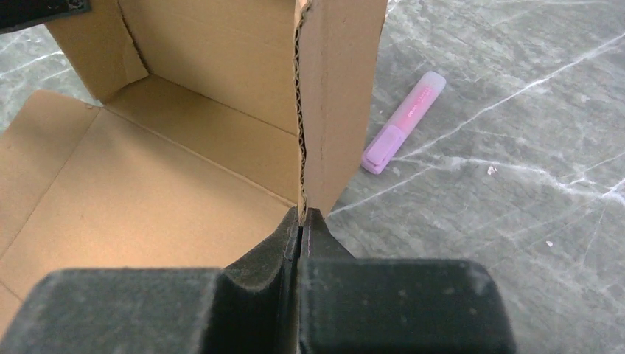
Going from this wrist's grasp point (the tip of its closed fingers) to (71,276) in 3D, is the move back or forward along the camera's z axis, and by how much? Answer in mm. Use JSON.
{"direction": "back", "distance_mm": 116}

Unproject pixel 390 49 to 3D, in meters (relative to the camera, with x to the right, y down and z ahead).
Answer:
(0.075, -0.132, 0.334)

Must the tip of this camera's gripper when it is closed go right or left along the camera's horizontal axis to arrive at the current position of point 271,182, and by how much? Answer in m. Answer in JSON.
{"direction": "left", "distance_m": 0.034}

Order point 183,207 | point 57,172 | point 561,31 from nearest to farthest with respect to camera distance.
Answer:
point 183,207 < point 57,172 < point 561,31

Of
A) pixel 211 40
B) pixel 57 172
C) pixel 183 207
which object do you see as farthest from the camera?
pixel 57 172

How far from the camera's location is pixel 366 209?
0.287m

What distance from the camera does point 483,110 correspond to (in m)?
0.309

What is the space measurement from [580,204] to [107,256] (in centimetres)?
41.0

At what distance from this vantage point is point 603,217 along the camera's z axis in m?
0.273

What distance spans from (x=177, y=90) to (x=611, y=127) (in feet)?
1.361

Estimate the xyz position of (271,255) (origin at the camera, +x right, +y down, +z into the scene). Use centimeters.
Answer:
(-1.3, 2.2, 8.8)

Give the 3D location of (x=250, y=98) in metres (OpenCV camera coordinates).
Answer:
(-0.059, -0.067, 0.278)

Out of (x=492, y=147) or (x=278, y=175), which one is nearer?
(x=278, y=175)

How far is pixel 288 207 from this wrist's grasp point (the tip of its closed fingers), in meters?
0.114

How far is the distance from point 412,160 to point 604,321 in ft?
0.642

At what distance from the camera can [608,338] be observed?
24.8cm

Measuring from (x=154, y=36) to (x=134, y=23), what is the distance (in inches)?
0.87

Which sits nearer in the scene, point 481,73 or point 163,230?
point 163,230

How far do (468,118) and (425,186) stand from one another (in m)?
0.082

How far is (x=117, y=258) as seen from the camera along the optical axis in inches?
10.47

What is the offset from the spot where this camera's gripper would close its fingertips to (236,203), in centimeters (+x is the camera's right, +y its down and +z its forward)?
(-6.2, 0.5, 11.9)

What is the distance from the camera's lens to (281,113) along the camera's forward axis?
27.2 cm

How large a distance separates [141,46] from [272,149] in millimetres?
163

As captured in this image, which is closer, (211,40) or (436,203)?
(211,40)

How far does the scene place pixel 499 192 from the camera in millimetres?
285

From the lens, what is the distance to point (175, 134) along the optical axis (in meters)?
0.297

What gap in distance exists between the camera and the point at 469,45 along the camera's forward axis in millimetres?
331
